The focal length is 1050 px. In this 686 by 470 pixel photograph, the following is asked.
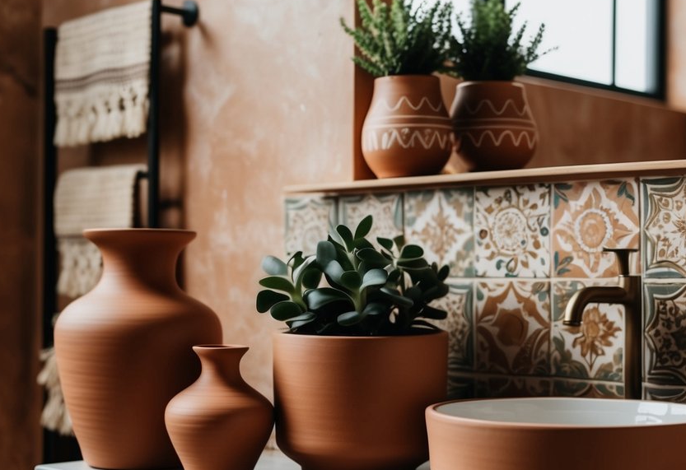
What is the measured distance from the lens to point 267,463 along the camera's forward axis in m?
1.47

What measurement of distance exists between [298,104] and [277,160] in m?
0.10

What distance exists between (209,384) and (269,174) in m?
0.53

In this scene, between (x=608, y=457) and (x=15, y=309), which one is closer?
(x=608, y=457)

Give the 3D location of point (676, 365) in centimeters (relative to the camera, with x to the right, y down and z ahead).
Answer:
(41, 16, 127)

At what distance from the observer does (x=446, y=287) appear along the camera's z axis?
138cm

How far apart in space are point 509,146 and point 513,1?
2.84 ft

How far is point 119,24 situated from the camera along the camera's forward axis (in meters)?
1.97

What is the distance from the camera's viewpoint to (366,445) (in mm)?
1241

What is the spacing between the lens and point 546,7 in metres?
2.40

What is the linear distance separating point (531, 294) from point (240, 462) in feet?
1.48

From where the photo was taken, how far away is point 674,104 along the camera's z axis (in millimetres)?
2649

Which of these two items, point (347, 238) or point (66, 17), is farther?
point (66, 17)

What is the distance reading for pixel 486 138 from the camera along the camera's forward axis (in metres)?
1.52

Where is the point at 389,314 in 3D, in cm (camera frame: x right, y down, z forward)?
(6, 10, 132)

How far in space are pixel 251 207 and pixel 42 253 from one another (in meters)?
0.62

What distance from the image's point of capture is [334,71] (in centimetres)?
162

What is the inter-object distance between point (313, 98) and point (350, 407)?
59cm

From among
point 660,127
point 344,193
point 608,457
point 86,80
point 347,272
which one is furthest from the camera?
point 660,127

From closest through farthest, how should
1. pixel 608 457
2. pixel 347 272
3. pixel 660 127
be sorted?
pixel 608 457, pixel 347 272, pixel 660 127

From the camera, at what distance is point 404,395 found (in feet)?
4.13

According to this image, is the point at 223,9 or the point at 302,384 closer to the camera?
the point at 302,384

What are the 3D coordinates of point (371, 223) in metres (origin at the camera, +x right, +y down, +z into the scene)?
(0.04, -0.01, 1.35)
